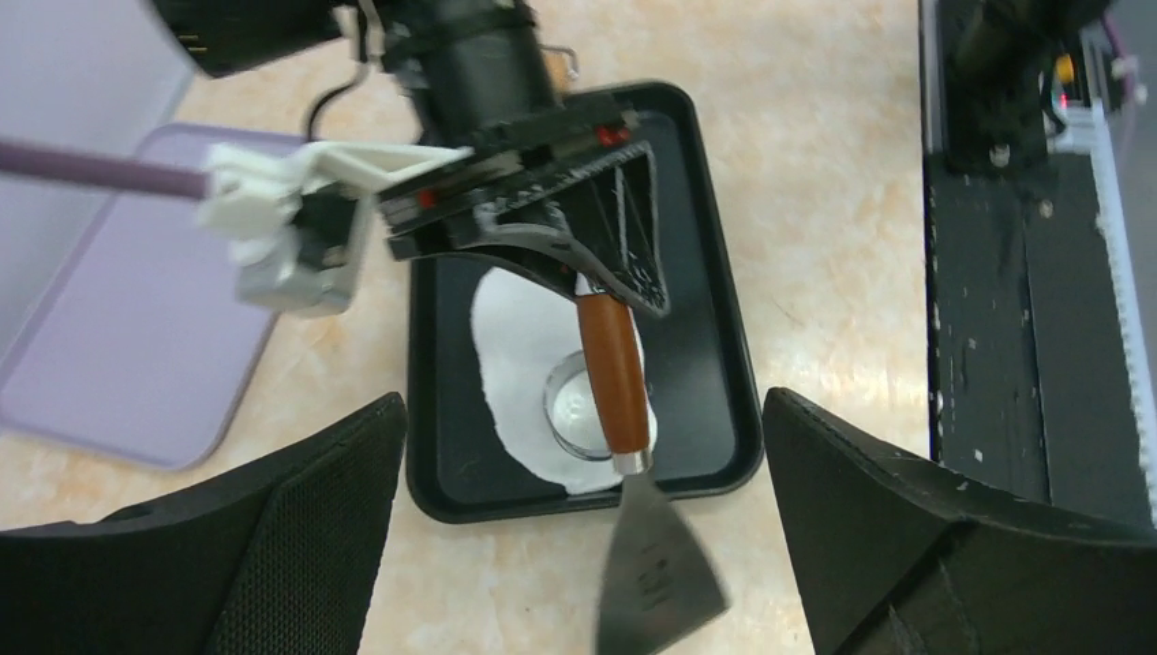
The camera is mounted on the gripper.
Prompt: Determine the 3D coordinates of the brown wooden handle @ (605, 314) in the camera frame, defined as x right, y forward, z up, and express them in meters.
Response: (0.008, 0.269, 0.006)

